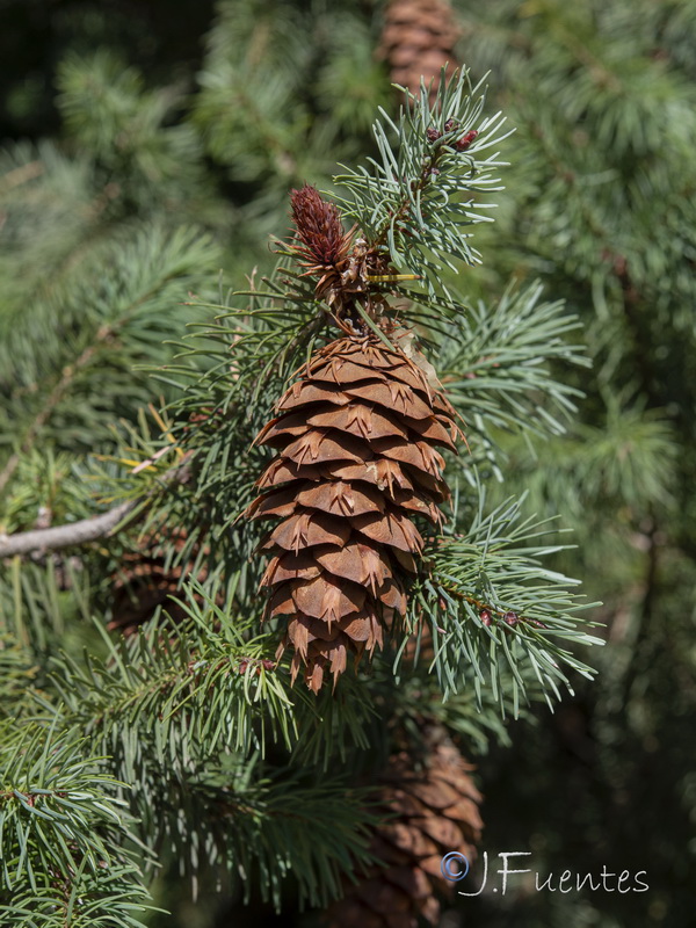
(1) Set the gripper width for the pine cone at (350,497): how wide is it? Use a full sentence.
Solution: To grasp the pine cone at (350,497), the gripper must open about 3.8cm.
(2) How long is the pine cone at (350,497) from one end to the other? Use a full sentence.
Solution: Lengthwise, the pine cone at (350,497) comes in at around 7.3cm.
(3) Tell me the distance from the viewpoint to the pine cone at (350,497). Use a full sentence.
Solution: Along the camera's viewing axis, the pine cone at (350,497) is 27.0cm out.
